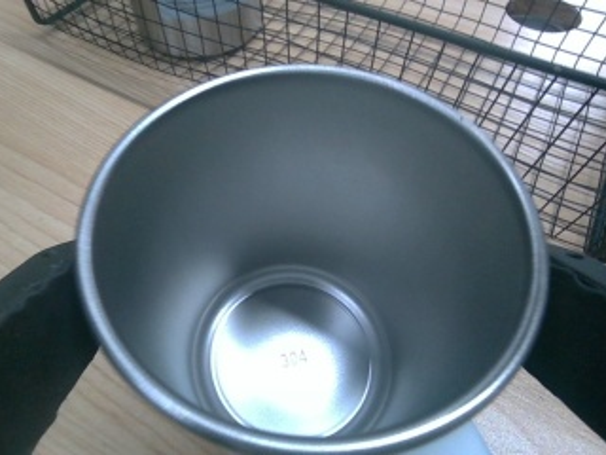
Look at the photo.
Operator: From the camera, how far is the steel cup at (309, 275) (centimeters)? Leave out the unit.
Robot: 13.6
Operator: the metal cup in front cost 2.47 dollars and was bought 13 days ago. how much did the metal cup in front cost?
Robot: 2.47 dollars
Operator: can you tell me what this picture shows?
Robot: it's a view down into an empty metal cup between two dark gripper fingers, with a black wire basket behind it on a wooden surface.
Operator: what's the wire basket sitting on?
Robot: the wire basket is on a light wooden surface.
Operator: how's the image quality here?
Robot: a bit soft and grainy
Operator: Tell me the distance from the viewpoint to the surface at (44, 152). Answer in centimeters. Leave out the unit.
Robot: 21.8
